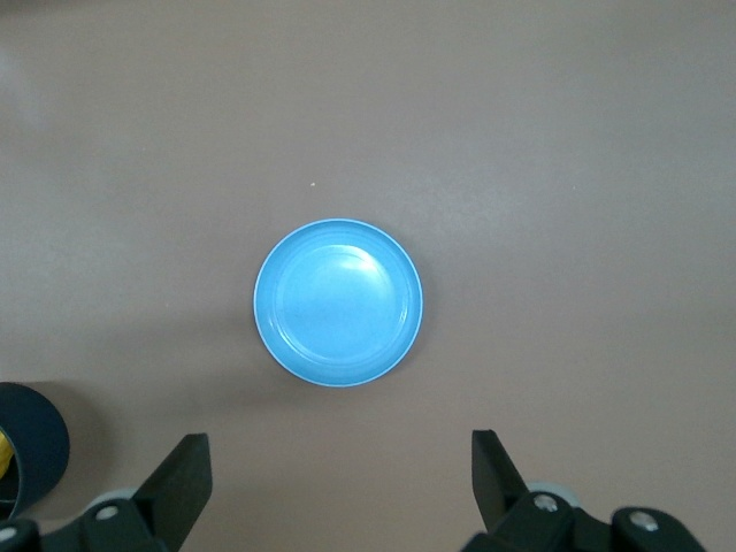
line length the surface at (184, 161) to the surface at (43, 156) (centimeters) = 17.3
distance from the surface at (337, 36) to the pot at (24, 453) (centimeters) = 58.4
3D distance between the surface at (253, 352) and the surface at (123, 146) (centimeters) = 29.4
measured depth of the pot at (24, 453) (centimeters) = 47.7
